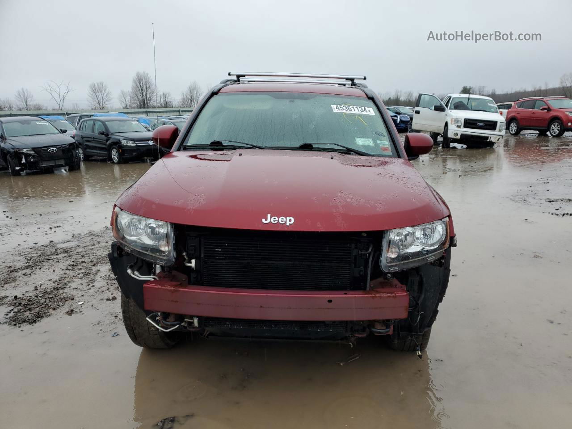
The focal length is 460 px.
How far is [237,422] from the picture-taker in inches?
92.9

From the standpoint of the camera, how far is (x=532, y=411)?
2.45m

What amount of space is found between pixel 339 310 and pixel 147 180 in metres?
1.32

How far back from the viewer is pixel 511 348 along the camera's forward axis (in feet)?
10.1

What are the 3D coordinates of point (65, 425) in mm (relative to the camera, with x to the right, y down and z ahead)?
(-1132, 1084, 2348)

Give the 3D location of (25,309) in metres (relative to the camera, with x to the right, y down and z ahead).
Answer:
(-2.08, 0.76, 3.65)

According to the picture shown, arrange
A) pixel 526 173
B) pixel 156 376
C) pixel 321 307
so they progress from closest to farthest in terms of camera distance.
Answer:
1. pixel 321 307
2. pixel 156 376
3. pixel 526 173

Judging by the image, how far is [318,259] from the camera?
228 centimetres

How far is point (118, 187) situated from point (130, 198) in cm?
784

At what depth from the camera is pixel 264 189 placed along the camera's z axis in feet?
7.65

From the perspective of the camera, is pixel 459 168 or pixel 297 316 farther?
pixel 459 168

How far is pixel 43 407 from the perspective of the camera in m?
2.48

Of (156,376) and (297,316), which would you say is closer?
(297,316)

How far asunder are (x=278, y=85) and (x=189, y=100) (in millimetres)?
47482

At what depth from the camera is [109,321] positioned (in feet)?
11.3

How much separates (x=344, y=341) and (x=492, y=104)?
52.5 feet

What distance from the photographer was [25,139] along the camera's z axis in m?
12.2

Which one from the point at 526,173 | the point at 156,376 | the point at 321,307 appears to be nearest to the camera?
the point at 321,307

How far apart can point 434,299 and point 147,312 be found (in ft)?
4.98

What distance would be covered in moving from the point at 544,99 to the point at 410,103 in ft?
133

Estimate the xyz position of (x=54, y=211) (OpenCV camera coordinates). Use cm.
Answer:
(-373, -5, 735)

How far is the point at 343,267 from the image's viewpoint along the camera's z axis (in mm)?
2289
